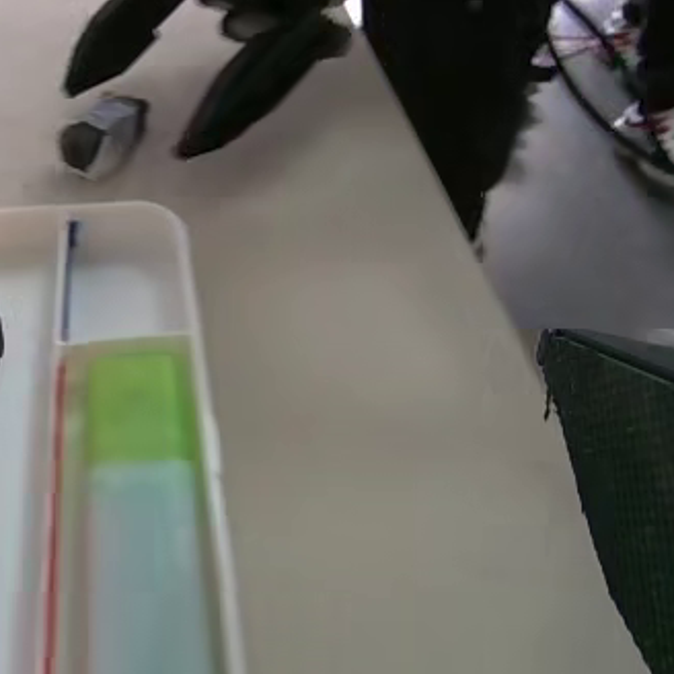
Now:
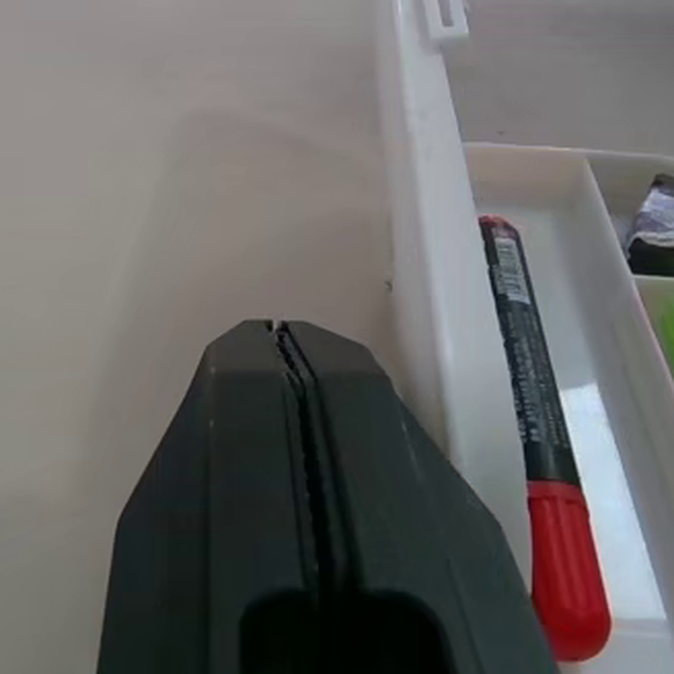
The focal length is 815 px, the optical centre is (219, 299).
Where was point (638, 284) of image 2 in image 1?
[62, 356]
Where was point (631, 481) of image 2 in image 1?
[17, 558]
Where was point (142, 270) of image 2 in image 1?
out of view
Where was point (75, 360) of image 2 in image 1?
out of view
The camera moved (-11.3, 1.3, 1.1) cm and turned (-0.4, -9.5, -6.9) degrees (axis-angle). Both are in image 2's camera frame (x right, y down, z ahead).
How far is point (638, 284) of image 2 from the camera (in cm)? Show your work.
Same point in image 1: (62, 356)
Lens distortion: small
Without the rotation = (62, 356) rotated by (0.4, 9.5, 6.9) degrees = (194, 338)
Disparity in x = 194 - 638 = -444 px
Pixels from centre = 194 - 219 = -25 px
Depth = (focal length × move right - pixels from centre × move ahead) / disparity = (815 × (-11.3) - (-25) × 1.1) / (-444) = (-9209.5 - (-27.5)) / (-444) = -9182 / (-444) = 20.7 cm
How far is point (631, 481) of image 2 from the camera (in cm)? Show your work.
Same point in image 1: (17, 558)
Lens distortion: small
Without the rotation = (17, 558) rotated by (0.4, 9.5, 6.9) degrees = (128, 527)
Disparity in x = 128 - 631 = -503 px
Pixels from centre = 128 - 219 = -91 px
Depth = (focal length × move right - pixels from centre × move ahead) / disparity = (815 × (-11.3) - (-91) × 1.1) / (-503) = (-9209.5 - (-100.1)) / (-503) = -9109.4 / (-503) = 18.1 cm
